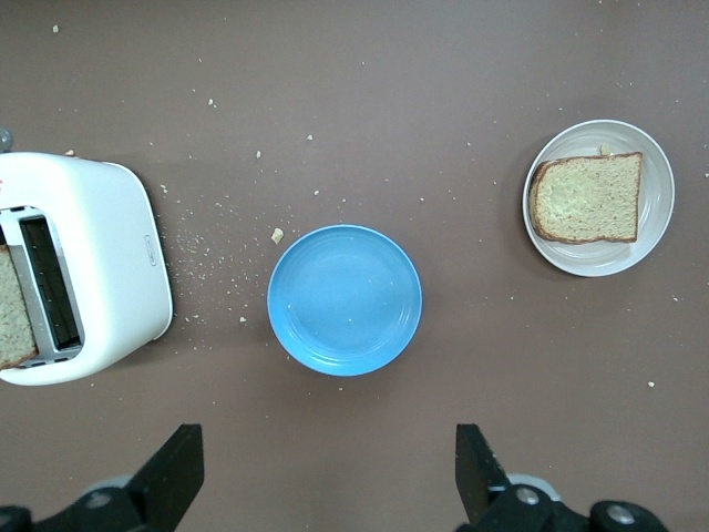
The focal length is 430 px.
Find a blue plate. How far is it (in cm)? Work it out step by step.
Pixel: (343, 299)
Opposite edges: (267, 300), (422, 300)
Apparent size = 422 - 267 = 155 px
Real size ≈ 20.0 cm
Distance from the camera = focal length · real size / apparent size = 430 · 20.0 / 155 = 55.5 cm
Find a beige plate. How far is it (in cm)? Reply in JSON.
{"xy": [660, 223], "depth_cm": 55.1}
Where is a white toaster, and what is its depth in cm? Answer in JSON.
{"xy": [111, 254], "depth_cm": 42.9}
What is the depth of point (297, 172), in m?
0.551
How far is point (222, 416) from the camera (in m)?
0.591
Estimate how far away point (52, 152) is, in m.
0.537
